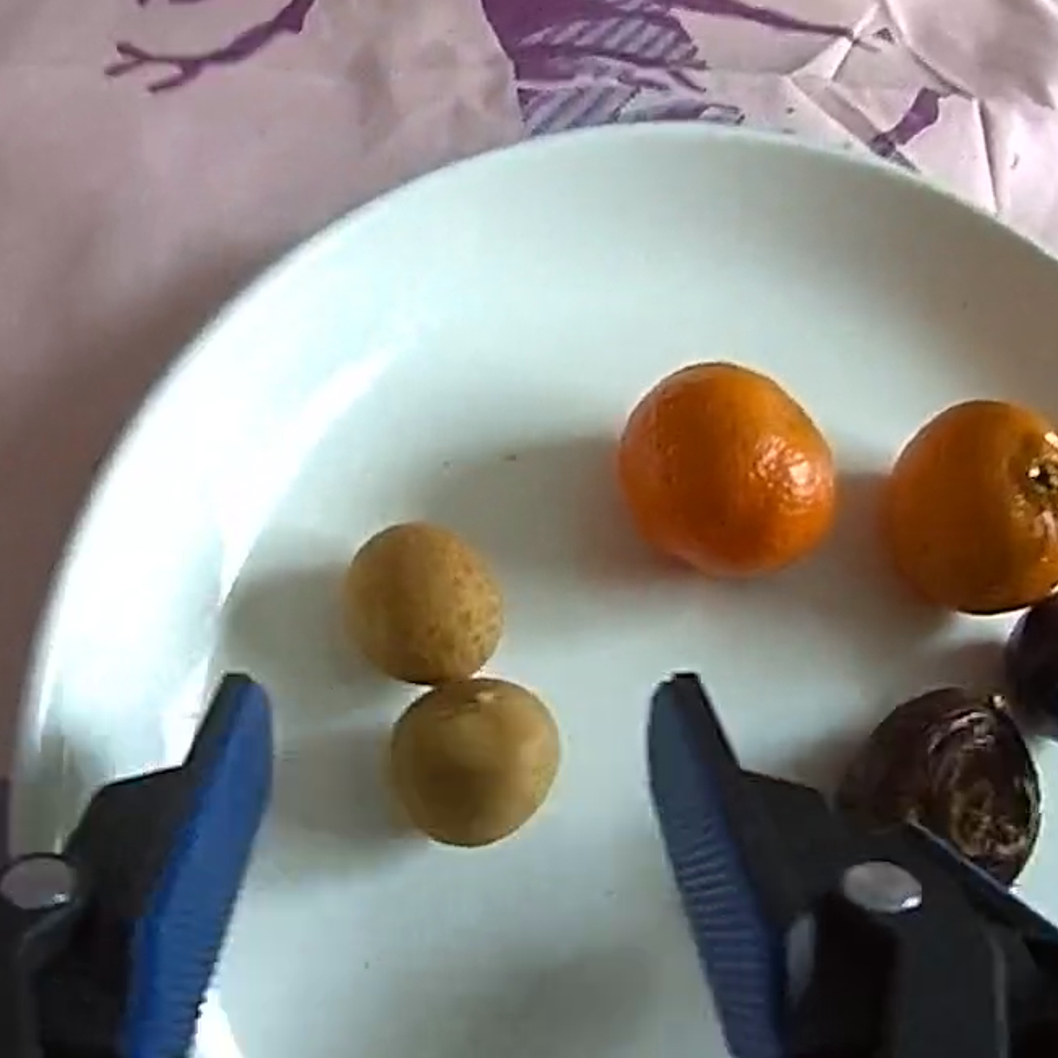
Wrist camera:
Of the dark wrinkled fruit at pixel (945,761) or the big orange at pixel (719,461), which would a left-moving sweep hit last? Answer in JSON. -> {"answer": "the big orange"}
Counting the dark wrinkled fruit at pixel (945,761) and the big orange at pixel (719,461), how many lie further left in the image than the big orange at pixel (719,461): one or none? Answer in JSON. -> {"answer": "none"}
